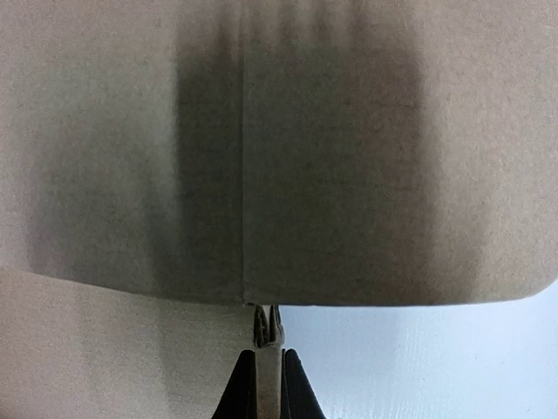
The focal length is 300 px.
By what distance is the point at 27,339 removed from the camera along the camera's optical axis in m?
0.139

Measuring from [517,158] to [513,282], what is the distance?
59 mm

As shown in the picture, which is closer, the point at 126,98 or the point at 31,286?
the point at 126,98

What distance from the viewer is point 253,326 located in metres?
0.127

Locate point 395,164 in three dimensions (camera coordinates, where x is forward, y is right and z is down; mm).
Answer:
(109, 48, -18)

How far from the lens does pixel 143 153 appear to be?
0.120 m

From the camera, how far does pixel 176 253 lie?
0.122 meters

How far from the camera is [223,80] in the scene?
113mm

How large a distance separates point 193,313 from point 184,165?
2.69 inches

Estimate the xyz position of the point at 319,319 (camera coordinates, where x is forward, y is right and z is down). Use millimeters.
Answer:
(132, 22, 51)

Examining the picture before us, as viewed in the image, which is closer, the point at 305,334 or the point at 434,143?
the point at 434,143

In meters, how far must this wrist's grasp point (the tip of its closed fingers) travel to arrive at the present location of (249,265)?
0.040

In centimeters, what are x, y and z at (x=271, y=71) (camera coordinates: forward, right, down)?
(11.0, 0.0, -5.5)

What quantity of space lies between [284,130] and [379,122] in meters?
0.037

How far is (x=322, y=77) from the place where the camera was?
0.108 meters

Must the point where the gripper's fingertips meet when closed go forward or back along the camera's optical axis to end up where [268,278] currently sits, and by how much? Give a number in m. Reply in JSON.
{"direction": "forward", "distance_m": 0.025}

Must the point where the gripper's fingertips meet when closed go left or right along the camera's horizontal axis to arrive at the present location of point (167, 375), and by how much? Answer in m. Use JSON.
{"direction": "left", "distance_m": 0.053}

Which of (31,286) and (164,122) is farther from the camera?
(31,286)

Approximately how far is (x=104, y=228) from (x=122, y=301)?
39mm

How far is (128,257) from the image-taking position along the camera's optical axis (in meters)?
0.126

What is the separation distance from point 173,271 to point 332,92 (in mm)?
99

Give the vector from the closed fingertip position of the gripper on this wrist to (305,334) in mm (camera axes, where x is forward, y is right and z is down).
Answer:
(38, 16, 6)

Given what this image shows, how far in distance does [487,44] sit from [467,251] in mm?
97

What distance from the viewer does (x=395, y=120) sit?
0.107 metres

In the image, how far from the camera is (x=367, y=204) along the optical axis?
0.112 meters
